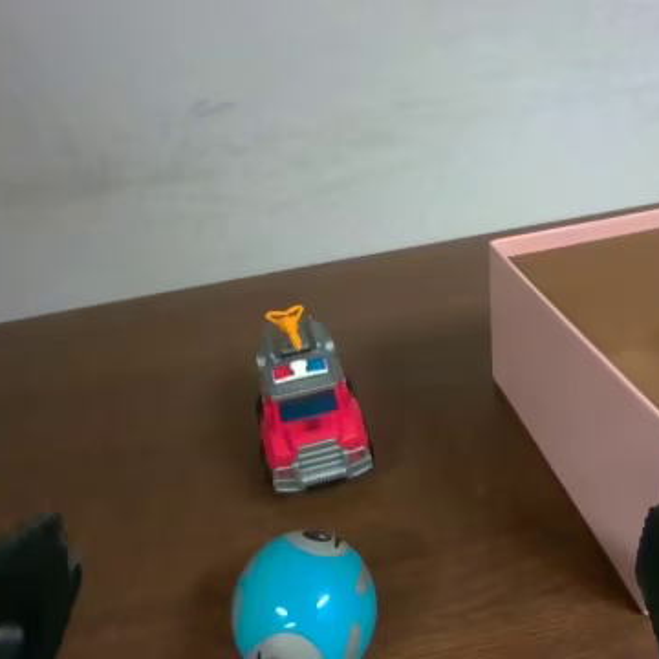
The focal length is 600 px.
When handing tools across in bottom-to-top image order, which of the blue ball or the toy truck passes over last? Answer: the toy truck
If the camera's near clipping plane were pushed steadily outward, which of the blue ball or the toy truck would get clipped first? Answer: the blue ball
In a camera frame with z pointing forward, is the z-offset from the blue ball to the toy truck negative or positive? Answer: positive
